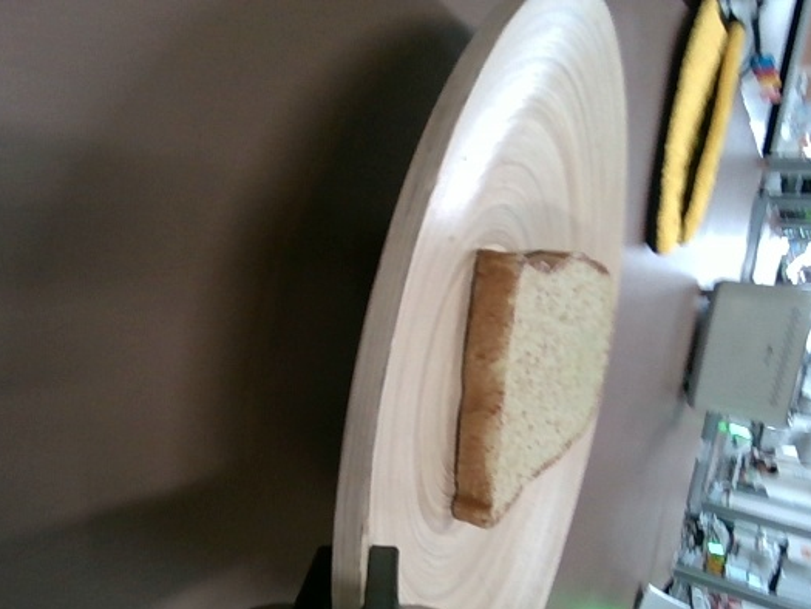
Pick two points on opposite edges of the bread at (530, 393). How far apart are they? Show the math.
Actual size ≈ 10.6 cm
Edges: (519, 493), (548, 250)
Size in pixels = √((548 − 519)² + (493 − 250)²) = 245 px
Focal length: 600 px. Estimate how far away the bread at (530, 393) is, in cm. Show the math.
Distance from the camera = focal length × actual size ÷ size in pixels = 600 × 10.6 ÷ 245 = 26.0 cm
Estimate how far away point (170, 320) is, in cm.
14.8
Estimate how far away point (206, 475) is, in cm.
16.8
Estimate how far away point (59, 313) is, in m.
0.12
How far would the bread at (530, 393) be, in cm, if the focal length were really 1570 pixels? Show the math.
Distance from the camera = focal length × actual size ÷ size in pixels = 1570 × 10.6 ÷ 245 = 67.9 cm
